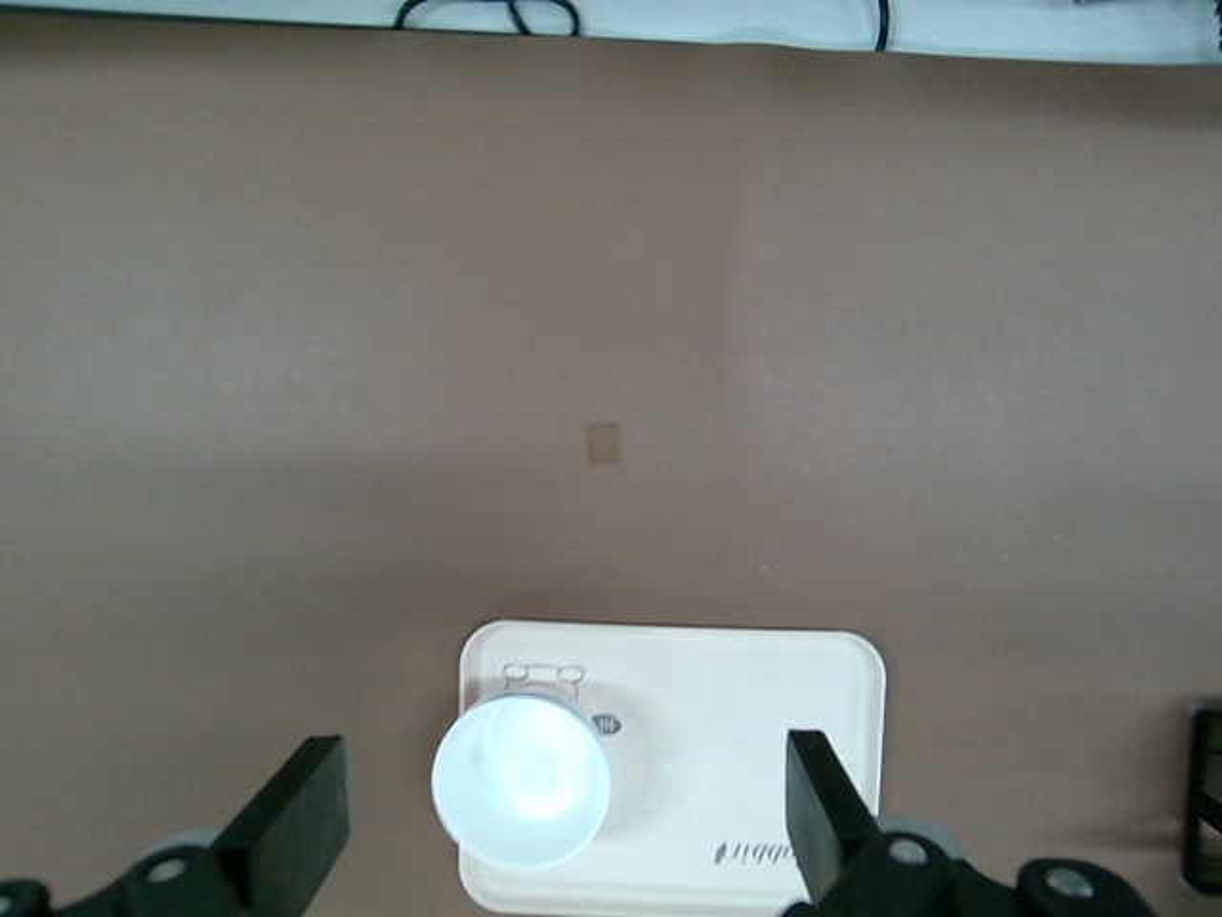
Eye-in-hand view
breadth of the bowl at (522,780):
119 mm
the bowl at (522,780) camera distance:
534 mm
